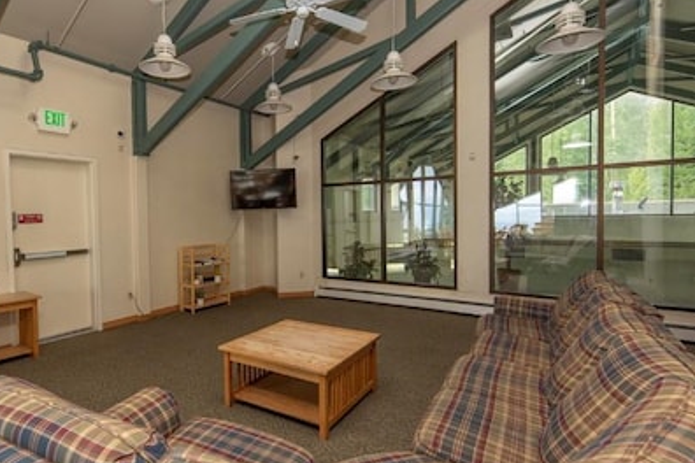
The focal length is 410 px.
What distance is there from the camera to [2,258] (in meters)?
3.56

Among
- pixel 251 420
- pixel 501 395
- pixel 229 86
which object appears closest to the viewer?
pixel 501 395

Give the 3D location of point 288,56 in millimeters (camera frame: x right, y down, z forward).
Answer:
(-881, -2441, 5707)

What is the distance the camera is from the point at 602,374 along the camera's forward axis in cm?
172

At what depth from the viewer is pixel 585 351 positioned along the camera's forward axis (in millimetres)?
2074

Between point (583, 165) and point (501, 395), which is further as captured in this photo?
point (583, 165)

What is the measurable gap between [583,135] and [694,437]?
15.4 ft

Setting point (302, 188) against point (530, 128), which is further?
point (302, 188)

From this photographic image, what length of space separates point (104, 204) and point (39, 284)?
1.13 meters

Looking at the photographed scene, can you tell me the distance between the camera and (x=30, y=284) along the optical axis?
384cm

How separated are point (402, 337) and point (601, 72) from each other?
3.57m

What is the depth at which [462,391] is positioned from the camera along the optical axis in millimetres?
2142

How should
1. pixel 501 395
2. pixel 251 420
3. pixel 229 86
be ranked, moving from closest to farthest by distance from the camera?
pixel 501 395 < pixel 251 420 < pixel 229 86

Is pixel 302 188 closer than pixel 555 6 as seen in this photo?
No

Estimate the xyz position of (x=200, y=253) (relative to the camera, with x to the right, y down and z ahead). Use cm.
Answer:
(-219, 32, 576)

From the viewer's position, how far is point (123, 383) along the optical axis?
308cm

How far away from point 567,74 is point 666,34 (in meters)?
0.85

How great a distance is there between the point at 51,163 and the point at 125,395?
272 centimetres

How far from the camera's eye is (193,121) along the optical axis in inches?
227

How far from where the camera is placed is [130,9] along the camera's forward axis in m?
3.88

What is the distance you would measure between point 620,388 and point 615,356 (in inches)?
8.9

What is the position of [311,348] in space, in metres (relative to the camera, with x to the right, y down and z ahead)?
(-0.27, 0.78, 2.76)

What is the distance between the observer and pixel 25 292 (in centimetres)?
372
